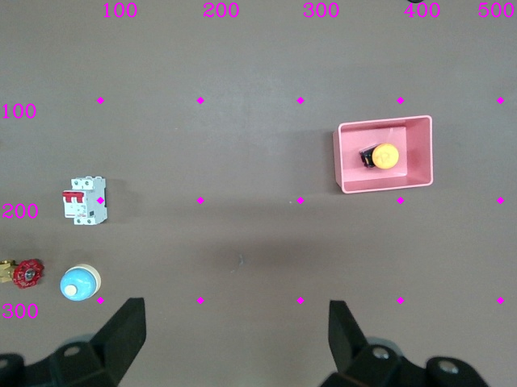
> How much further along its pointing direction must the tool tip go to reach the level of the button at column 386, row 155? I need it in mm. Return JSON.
{"result_mm": 315}
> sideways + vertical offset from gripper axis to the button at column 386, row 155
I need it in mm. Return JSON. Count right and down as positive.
{"right_mm": 203, "down_mm": -83}
